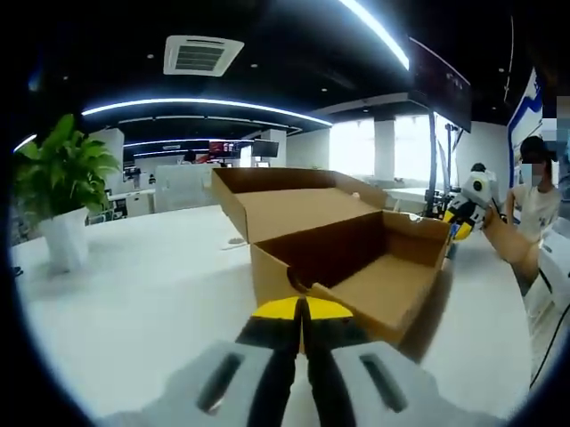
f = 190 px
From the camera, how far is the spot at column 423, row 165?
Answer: 354.5 centimeters.
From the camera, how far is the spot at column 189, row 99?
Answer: 272.5 centimeters.
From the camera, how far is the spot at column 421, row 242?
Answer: 30.2 centimeters.
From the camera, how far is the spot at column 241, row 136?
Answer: 573.1 centimeters.
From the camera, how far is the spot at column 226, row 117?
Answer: 437.7 centimeters.
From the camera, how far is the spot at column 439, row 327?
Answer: 14.8 centimeters.
